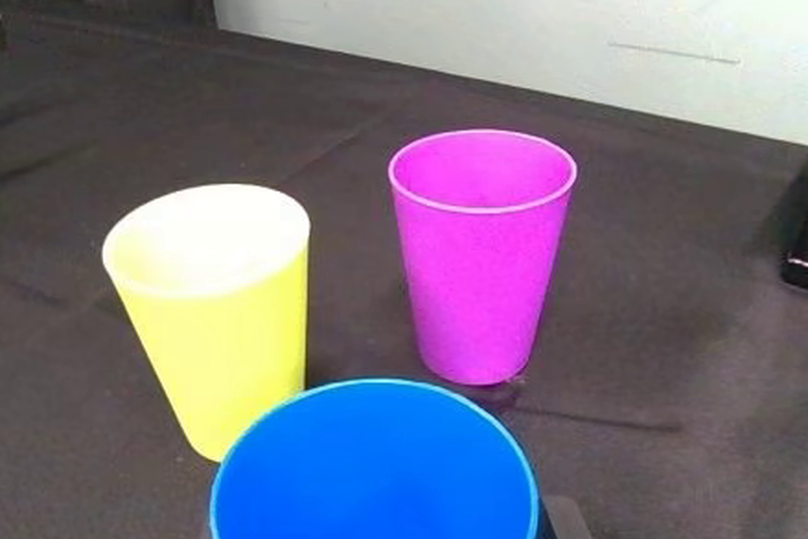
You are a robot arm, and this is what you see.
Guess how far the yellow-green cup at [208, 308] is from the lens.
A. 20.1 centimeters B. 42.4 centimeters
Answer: A. 20.1 centimeters
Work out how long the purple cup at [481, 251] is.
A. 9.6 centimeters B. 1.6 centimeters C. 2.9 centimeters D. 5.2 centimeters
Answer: A. 9.6 centimeters
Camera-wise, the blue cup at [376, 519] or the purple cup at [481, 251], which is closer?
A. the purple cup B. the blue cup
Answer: B. the blue cup
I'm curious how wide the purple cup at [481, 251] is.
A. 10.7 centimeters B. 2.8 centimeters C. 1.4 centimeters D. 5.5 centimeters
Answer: D. 5.5 centimeters
